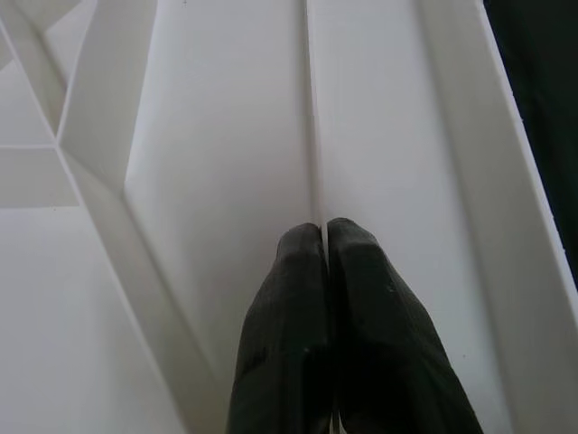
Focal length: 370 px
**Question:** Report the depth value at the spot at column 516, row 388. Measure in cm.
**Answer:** Approximately 9.4 centimeters.

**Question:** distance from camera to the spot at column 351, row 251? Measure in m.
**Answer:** Approximately 0.073 meters.

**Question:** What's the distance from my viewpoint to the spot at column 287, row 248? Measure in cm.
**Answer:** Approximately 7.8 centimeters.

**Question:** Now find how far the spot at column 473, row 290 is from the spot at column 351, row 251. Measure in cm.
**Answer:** Approximately 5.3 centimeters.

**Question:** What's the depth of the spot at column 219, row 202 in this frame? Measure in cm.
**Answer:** Approximately 12.4 centimeters.

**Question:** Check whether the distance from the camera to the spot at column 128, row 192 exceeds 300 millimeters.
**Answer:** No.

